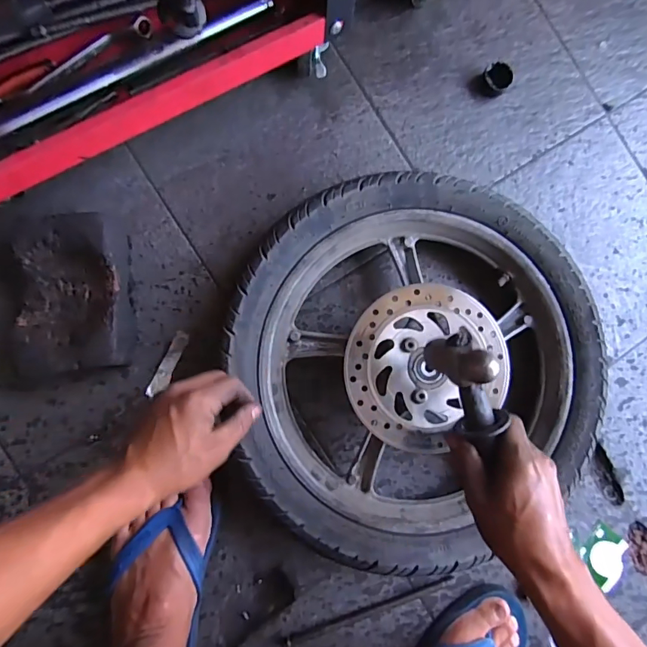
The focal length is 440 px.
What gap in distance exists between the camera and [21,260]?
0.499m

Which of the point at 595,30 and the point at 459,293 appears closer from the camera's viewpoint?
the point at 459,293

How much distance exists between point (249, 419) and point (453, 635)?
373 millimetres

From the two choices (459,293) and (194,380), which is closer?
(194,380)

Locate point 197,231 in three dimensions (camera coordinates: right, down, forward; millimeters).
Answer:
(-154, -115, 559)

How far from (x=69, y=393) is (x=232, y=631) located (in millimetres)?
341

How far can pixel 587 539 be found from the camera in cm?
54.3

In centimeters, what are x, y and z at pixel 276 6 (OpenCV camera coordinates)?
(-5.2, -36.6, 51.0)

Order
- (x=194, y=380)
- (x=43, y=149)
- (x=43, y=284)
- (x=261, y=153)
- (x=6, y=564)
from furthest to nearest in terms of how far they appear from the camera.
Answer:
(x=261, y=153) > (x=43, y=284) > (x=43, y=149) > (x=194, y=380) > (x=6, y=564)

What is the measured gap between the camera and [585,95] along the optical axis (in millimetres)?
593

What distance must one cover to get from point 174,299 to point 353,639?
47.0 centimetres

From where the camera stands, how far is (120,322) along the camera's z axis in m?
0.506

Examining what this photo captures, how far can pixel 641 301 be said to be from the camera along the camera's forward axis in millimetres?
576

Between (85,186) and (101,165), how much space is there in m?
0.033

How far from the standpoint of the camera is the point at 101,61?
0.494 metres

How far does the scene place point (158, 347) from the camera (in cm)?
54.6

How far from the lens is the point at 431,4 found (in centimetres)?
58.3

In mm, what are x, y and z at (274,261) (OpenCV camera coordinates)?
(-51, -68, 488)

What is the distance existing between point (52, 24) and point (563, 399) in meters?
0.697

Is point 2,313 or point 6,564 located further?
point 2,313

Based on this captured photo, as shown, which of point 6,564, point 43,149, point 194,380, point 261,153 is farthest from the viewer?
point 261,153

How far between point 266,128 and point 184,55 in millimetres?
119

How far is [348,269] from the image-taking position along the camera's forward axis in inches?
22.25
